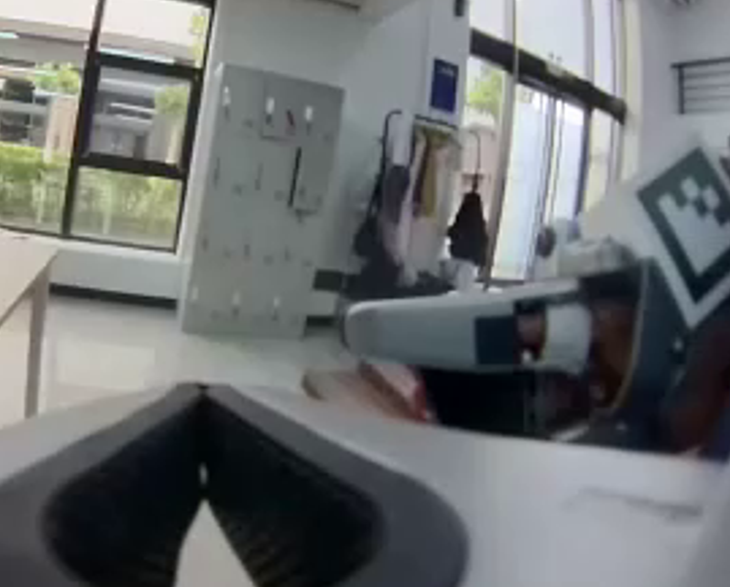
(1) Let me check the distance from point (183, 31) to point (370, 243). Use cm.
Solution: My estimate is 220.5 cm.
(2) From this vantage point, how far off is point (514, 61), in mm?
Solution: I'd say 4133 mm.
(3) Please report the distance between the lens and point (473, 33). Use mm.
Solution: Estimated at 3767 mm.
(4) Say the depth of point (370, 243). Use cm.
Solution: 322.0 cm, roughly.
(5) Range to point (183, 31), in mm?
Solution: Estimated at 2449 mm.
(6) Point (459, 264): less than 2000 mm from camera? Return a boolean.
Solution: False
